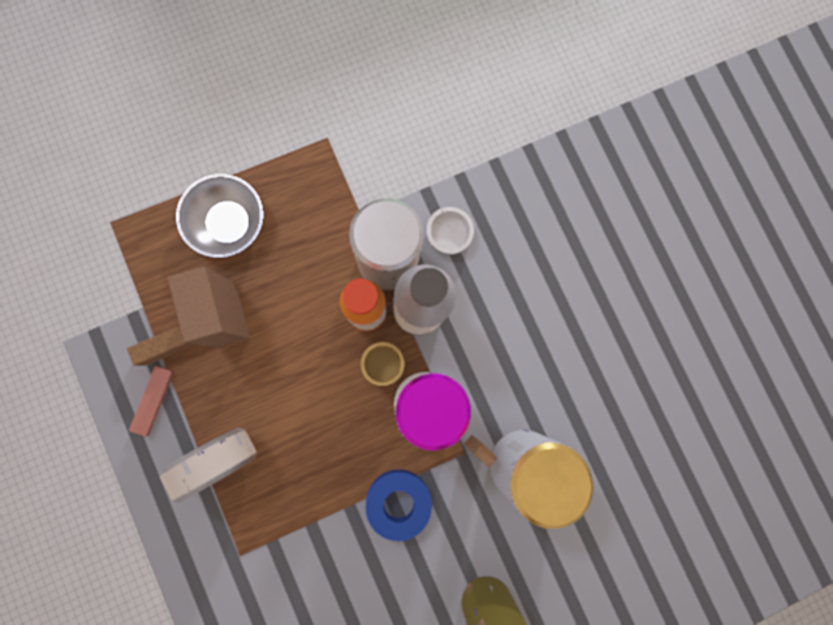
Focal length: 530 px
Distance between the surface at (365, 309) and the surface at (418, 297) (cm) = 6.4
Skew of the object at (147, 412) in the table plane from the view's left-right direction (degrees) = 71
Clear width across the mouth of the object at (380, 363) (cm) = 3.7
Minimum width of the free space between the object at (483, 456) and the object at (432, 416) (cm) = 2.7
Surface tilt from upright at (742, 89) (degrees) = 90
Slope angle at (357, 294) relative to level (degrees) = 0
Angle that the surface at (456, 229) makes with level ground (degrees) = 1
